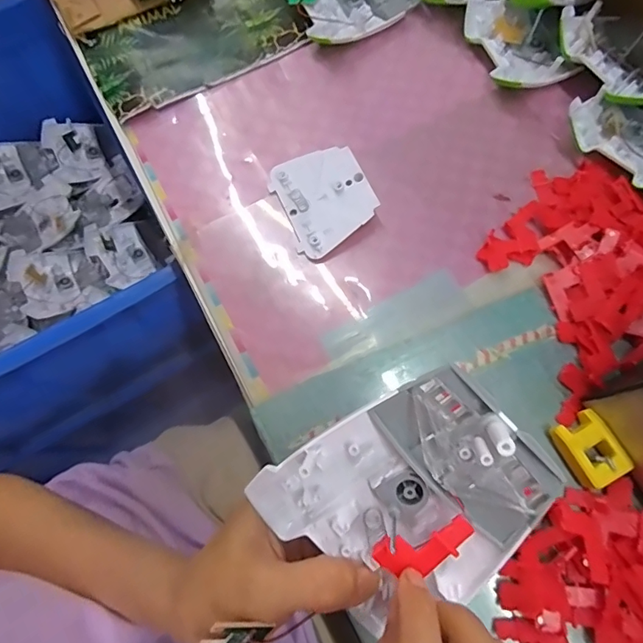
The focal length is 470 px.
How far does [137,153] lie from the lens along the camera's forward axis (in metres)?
0.38

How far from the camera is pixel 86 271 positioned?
2.086ft

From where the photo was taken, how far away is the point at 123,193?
25.77 inches

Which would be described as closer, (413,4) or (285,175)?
(285,175)

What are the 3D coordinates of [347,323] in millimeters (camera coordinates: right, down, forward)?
(19, 1, 331)

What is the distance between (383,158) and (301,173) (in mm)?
68

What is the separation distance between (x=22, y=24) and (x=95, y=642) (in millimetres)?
624

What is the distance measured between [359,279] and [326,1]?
255 mm

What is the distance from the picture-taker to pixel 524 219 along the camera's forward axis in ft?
1.13

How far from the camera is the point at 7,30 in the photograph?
1.767 ft

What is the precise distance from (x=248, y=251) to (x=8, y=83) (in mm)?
482

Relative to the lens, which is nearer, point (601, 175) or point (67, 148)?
point (601, 175)

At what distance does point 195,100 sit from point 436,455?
34.5cm

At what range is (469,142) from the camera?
1.201 feet

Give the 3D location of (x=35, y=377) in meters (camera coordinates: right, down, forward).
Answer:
(-0.275, 0.053, 0.469)

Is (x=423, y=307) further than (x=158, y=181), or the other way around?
(x=158, y=181)

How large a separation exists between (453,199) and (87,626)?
1.128ft

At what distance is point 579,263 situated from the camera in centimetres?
31.4

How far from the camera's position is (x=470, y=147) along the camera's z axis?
1.195 ft

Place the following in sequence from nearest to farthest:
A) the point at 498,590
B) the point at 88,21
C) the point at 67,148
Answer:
the point at 498,590
the point at 88,21
the point at 67,148

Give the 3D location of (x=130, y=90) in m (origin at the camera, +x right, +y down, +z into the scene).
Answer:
(-0.158, -0.193, 0.389)

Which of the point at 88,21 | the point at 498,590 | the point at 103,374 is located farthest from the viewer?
the point at 103,374

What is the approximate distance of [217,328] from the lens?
13.27 inches
